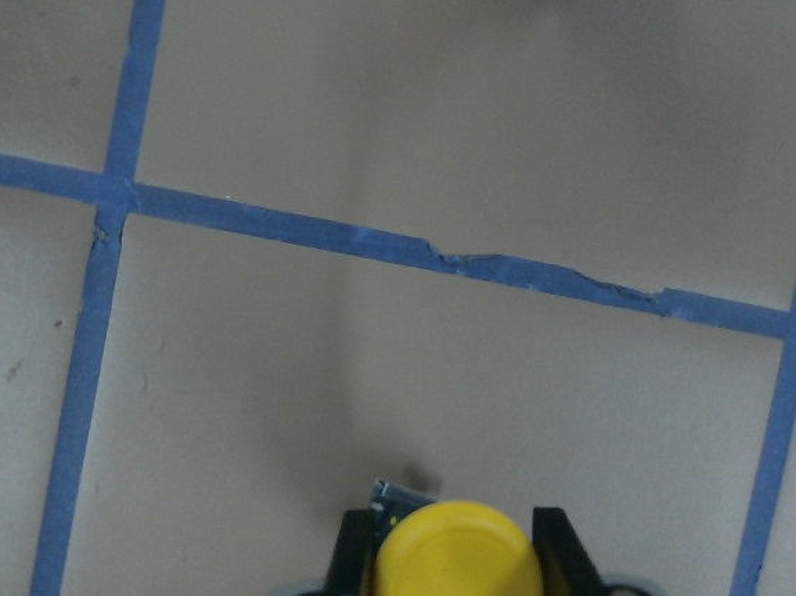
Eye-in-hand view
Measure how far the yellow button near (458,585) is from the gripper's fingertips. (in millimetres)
16 millimetres
